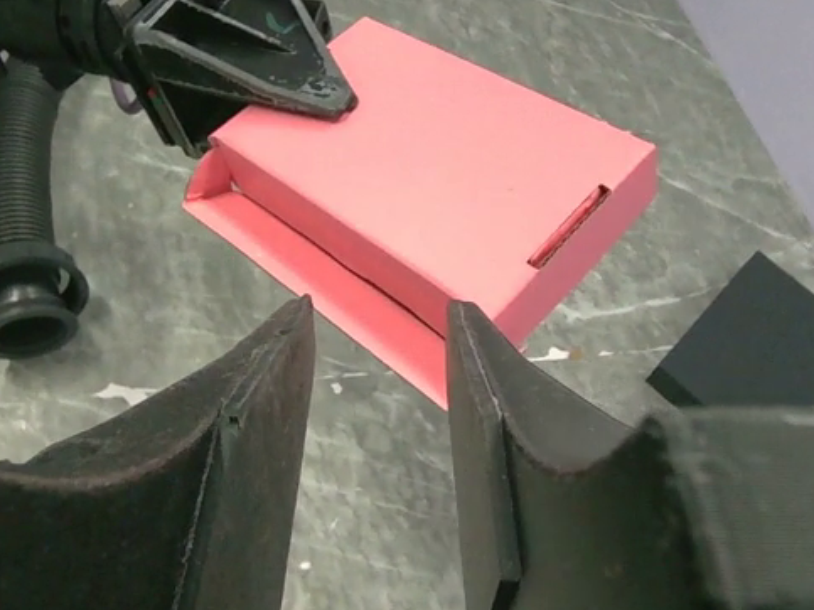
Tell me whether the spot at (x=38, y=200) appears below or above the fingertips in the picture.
above
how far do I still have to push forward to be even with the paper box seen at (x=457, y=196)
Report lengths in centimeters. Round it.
7cm
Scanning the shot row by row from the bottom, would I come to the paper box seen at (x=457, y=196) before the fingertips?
no
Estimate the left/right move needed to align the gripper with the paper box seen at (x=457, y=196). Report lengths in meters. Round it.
0.02m to the right
